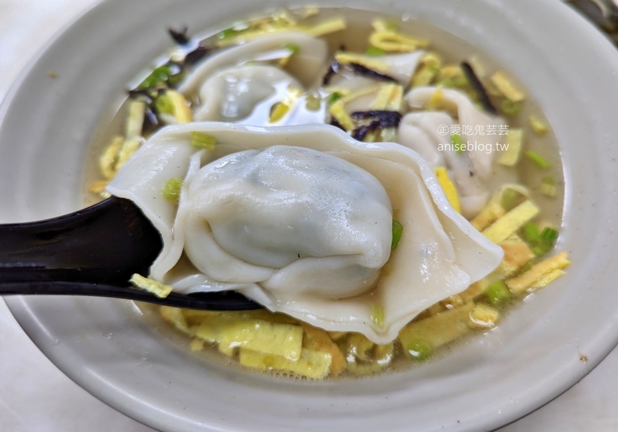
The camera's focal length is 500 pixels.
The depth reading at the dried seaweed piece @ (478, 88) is 15 centimetres.
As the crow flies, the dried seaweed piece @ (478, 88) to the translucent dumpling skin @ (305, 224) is 8 centimetres.
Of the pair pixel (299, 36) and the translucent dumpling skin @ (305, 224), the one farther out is pixel (299, 36).
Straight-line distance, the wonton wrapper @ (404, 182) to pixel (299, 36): 7 centimetres.
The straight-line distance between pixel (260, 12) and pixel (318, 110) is 5 centimetres.
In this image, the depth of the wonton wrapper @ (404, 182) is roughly 11 centimetres.
